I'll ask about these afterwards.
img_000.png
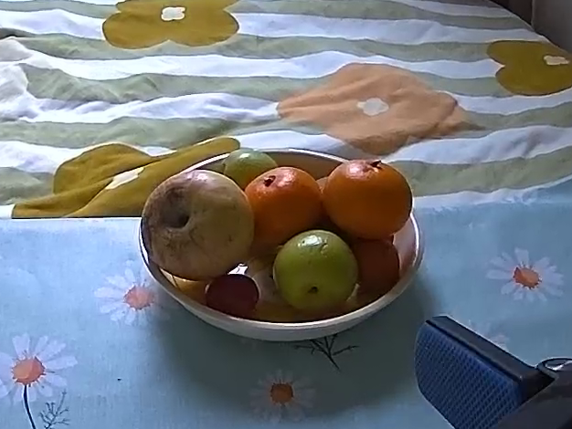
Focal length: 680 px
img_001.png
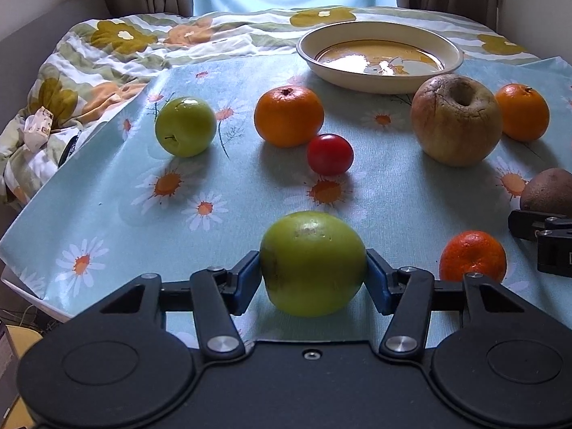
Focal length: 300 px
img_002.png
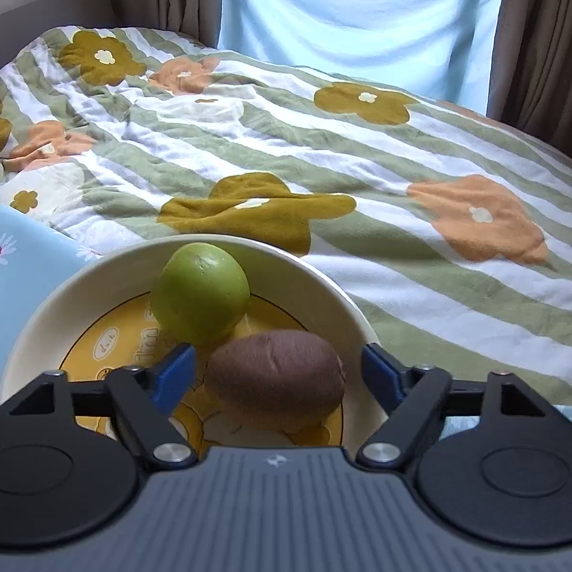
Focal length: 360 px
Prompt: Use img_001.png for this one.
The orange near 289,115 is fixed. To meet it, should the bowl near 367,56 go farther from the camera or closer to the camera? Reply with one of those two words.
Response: Closer

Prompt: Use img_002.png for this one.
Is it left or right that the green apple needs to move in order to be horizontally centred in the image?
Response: Right

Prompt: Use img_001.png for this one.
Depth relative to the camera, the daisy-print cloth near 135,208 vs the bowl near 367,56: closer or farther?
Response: Closer

